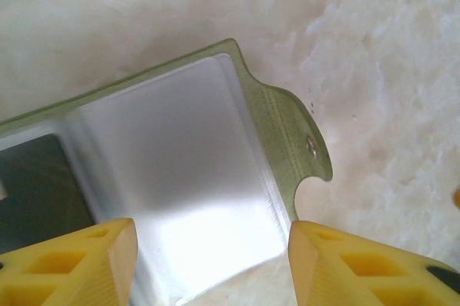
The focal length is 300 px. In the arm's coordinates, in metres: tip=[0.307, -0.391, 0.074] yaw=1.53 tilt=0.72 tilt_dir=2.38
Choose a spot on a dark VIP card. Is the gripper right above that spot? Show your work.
Dark VIP card: at (27, 201)
Spot straight below the gripper: (160, 207)
Gap right in the picture ≈ -0.051 m
Gap up in the picture ≈ 0.008 m
Picture right, in the arm's axes = (cos(yaw), sin(yaw)) = (cos(1.53), sin(1.53)) = (0.041, 0.999)
Picture up, in the arm's axes = (-sin(yaw), cos(yaw)) = (-0.999, 0.041)
Move = gap right × picture right + gap up × picture up = -0.051 × (0.041, 0.999) + 0.008 × (-0.999, 0.041) = (-0.010, -0.051) m
Target = tip + move = (0.307, -0.391) + (-0.010, -0.051) = (0.297, -0.442) m
Length of the move = √((-0.010)² + (-0.051)²) = 0.052 m
Lined up (within 0.02 m)? 0.052 ≥ 0.02, so no
